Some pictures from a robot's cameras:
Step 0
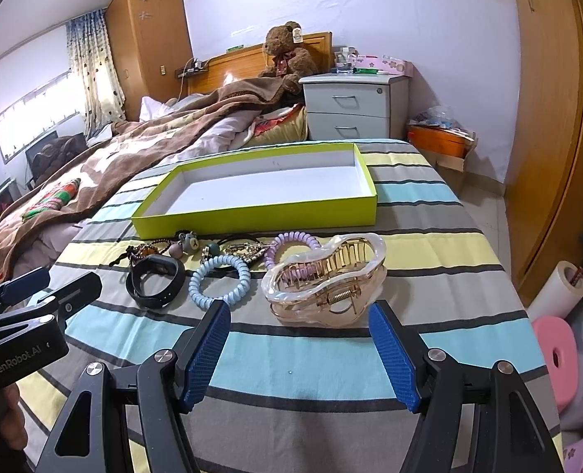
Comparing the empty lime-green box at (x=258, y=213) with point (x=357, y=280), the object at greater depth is the empty lime-green box at (x=258, y=213).
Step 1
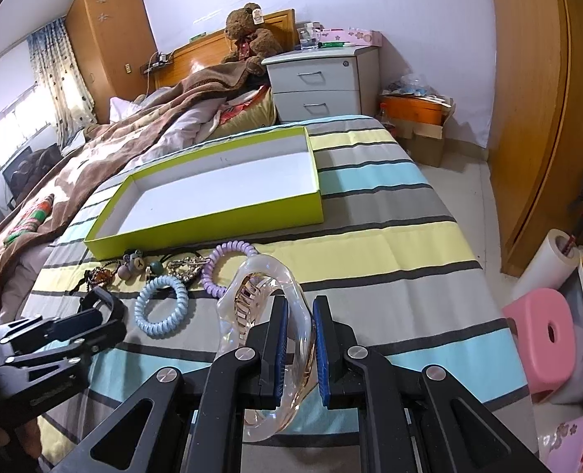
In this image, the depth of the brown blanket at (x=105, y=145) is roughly 41.7 inches.
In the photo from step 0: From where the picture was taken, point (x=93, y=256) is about 10.7 inches away.
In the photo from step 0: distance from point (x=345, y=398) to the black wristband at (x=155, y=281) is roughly 7.8 inches
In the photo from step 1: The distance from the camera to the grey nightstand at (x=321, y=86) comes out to 34.8 inches.
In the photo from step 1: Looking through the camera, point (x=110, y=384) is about 5.5 inches away.
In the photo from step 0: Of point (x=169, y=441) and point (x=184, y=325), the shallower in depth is point (x=169, y=441).
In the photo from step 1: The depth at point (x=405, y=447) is 1.5 inches.
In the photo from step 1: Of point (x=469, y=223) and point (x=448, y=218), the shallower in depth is point (x=448, y=218).
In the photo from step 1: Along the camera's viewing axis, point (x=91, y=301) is 7.4 inches out.
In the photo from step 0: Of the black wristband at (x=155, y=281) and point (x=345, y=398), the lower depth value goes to point (x=345, y=398).
